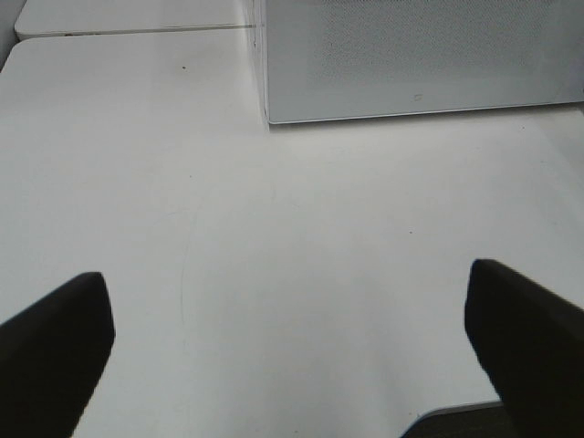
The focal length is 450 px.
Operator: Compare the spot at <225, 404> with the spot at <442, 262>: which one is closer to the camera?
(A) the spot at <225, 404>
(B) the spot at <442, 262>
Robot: A
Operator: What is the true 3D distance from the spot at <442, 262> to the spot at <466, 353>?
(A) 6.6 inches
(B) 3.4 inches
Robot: B
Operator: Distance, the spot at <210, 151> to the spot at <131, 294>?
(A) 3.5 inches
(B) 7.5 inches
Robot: B
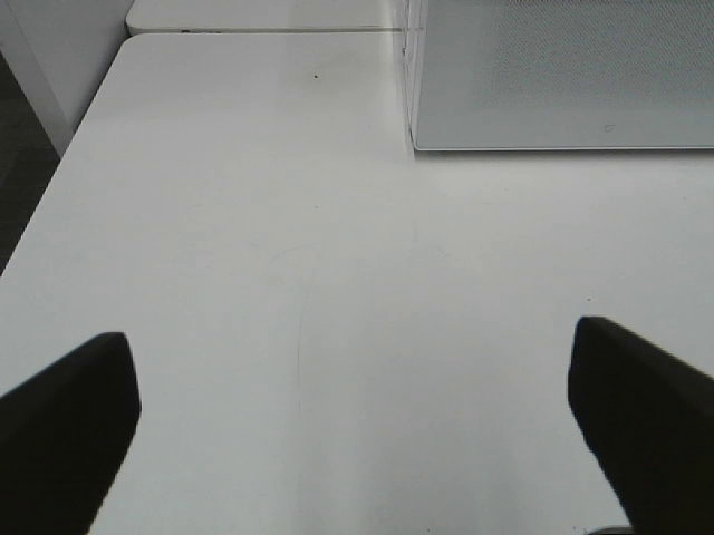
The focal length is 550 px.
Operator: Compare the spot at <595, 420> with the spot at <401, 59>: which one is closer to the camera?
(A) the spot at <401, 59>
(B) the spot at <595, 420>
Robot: B
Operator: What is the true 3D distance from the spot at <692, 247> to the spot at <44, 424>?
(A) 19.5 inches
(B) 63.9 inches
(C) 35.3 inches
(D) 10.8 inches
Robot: A
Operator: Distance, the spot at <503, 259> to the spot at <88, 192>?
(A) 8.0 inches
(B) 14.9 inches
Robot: B
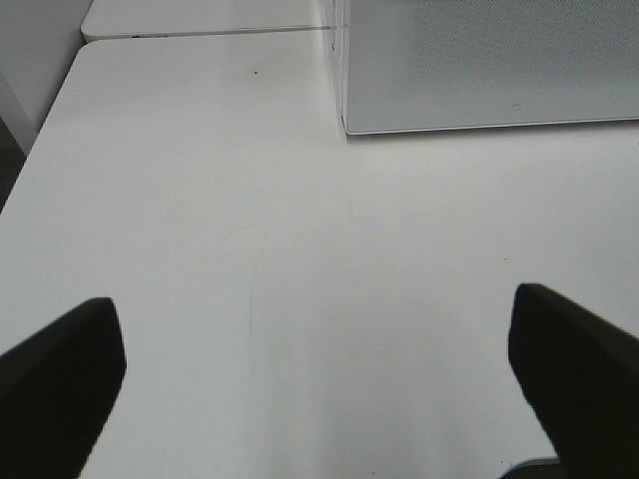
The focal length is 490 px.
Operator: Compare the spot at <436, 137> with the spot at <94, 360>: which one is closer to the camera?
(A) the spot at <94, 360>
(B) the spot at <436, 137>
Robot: A
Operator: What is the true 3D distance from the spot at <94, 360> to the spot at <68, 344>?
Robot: 0.4 inches
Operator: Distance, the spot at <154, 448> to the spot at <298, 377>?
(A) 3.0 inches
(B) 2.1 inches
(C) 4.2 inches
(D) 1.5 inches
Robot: C
